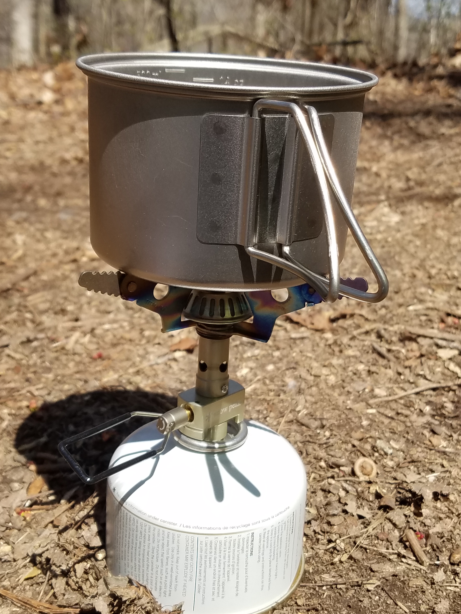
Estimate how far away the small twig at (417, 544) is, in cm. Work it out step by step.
Endpoints: (405, 529), (426, 565)
True size ≈ 2.0 cm
Size in the image = √((426 − 405)² + (565 − 529)²) = 42 px
Focal length ≈ 780 px
Distance from the camera = focal length × true size / size in the image = 780 × 2.0 / 42 = 37.1 cm
